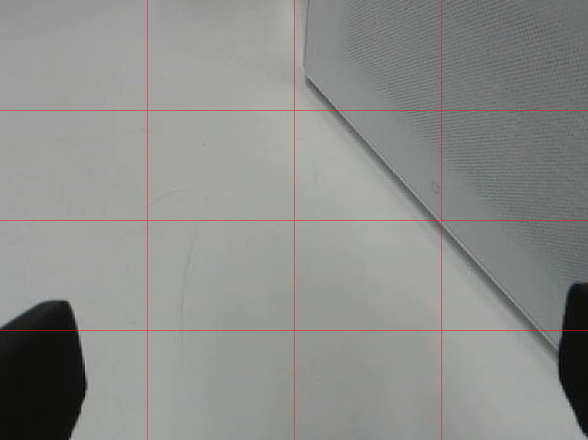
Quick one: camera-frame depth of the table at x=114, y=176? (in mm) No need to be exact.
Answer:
The camera is 472 mm from the table at x=114, y=176.
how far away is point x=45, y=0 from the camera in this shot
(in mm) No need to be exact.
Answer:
614 mm or so.
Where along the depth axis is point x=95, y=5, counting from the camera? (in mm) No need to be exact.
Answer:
It's 612 mm away.
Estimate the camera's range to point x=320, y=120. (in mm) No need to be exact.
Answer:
The camera is 519 mm from point x=320, y=120.
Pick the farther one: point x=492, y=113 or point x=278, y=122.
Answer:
Point x=278, y=122, by depth.
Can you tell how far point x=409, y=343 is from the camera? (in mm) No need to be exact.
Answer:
391 mm or so.
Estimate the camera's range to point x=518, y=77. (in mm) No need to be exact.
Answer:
322 mm from the camera.
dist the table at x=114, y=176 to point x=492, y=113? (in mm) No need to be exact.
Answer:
Approximately 280 mm.
